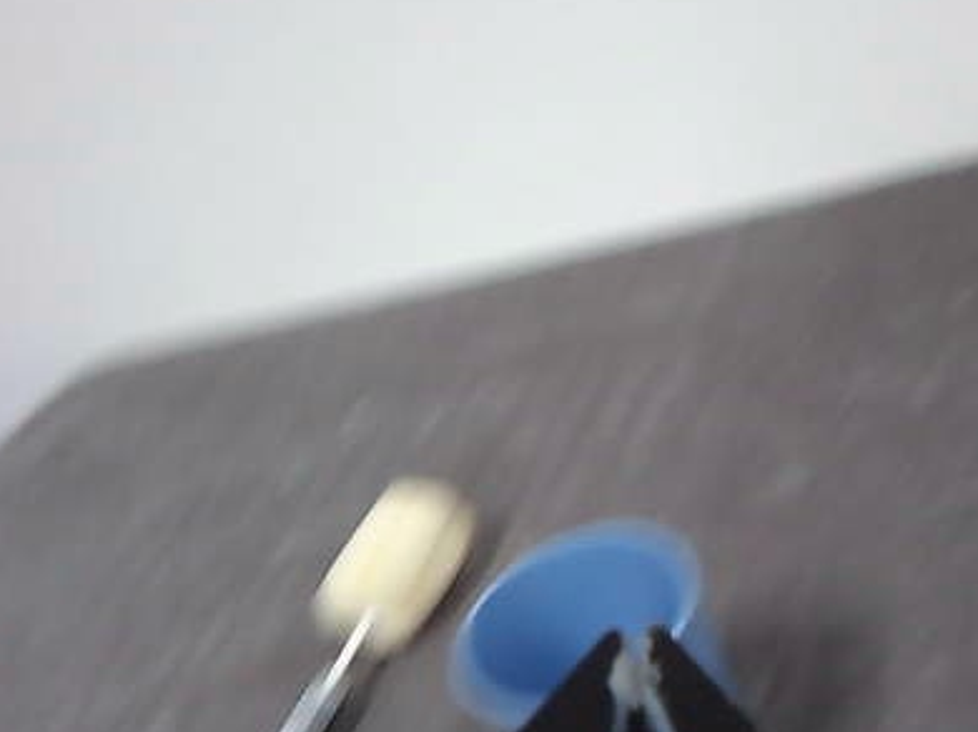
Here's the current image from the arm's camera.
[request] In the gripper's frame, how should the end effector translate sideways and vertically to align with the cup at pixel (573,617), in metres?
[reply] In the gripper frame, pointing the fingers straight at the cup at pixel (573,617) calls for a shift of 0.022 metres to the left and 0.135 metres down.
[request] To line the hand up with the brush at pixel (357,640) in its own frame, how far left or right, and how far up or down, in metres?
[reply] To center the brush at pixel (357,640) on the tool axis, the gripper moves 0.134 metres to the left and 0.215 metres down.
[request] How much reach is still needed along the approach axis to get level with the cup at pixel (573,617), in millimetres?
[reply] Along the tool axis, the cup at pixel (573,617) sits beyond the tool tip by 241 millimetres.
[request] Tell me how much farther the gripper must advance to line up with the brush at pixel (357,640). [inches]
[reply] Moving straight along its axis, the tool tip reaches the level of the brush at pixel (357,640) after 14.1 inches.
